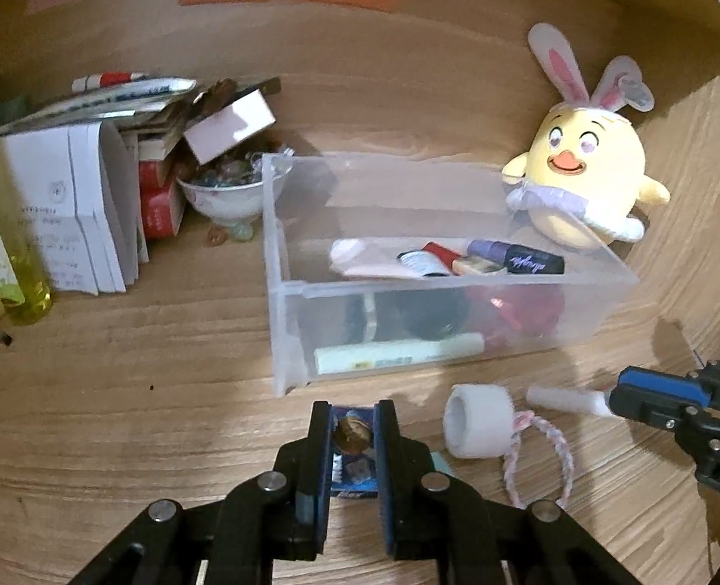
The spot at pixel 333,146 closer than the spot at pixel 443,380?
No
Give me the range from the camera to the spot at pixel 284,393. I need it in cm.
19.3 centimetres
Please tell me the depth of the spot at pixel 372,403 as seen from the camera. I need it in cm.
19.8 centimetres
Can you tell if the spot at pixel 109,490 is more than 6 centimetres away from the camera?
Yes
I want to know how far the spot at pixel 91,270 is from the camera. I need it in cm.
21.1 centimetres
